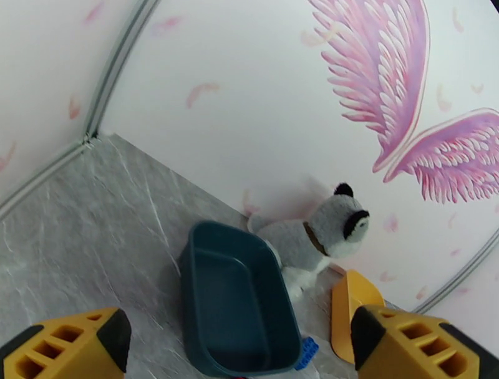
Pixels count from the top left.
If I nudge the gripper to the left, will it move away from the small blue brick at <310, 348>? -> Yes
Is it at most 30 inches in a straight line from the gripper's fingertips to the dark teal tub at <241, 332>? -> Yes
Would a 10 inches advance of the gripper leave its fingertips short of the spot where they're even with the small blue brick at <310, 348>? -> No
